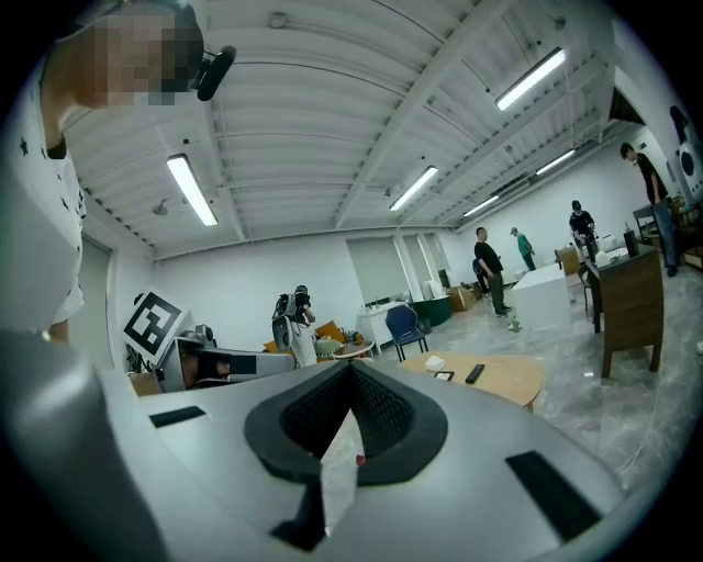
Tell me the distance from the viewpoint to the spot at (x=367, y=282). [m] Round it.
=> 3.80 m
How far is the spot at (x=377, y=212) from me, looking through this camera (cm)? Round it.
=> 370 cm
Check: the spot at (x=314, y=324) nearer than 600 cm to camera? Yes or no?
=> yes
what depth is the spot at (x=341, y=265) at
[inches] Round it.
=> 141 in
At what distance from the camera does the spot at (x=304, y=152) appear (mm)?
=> 1716 mm
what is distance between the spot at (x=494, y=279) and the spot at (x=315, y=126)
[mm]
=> 3648 mm
